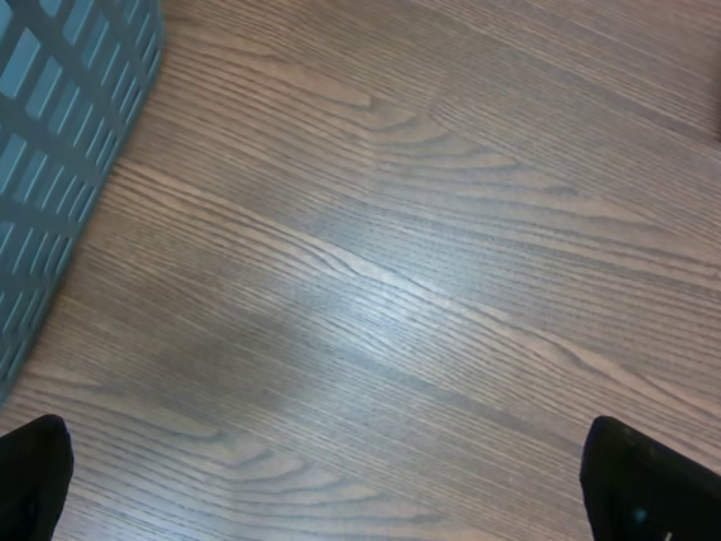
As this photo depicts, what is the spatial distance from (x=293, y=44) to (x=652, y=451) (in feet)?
1.236

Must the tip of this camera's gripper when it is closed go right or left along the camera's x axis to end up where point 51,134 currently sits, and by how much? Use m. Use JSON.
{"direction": "left", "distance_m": 0.141}

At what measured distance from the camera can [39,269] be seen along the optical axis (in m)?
0.285

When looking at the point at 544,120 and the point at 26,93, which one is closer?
the point at 26,93

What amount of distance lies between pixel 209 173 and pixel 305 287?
4.47 inches

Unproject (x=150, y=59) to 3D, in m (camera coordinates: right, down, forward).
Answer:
(-0.146, -0.147, 0.327)

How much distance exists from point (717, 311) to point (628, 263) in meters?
0.087

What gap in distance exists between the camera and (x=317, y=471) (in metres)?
0.365

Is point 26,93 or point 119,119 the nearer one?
point 26,93

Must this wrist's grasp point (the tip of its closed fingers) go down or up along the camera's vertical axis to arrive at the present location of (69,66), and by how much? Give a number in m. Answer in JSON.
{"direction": "up", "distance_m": 0.129}

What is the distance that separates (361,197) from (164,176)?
151mm

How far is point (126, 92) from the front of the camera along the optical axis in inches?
11.98

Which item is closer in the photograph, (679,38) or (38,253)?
(38,253)

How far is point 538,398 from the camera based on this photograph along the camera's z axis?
0.397m

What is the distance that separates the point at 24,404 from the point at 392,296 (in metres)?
0.283

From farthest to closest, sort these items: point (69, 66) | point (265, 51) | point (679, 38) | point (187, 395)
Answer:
point (679, 38) > point (265, 51) > point (187, 395) > point (69, 66)

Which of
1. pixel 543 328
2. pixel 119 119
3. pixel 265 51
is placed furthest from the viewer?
pixel 543 328

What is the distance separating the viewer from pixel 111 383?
0.343 metres

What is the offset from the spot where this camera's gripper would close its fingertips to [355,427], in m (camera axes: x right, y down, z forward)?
(0.004, 0.085, 0.277)

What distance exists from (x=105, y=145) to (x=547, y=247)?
337mm

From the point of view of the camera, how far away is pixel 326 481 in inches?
14.40

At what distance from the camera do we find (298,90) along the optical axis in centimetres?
37.8

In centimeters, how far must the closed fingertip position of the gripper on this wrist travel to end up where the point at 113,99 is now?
27.5

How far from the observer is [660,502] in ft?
0.242

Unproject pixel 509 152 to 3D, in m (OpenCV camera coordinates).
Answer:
(0.119, -0.095, 0.404)

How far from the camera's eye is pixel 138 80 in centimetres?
31.8

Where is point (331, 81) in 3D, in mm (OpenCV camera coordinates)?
(-23, -148, 382)
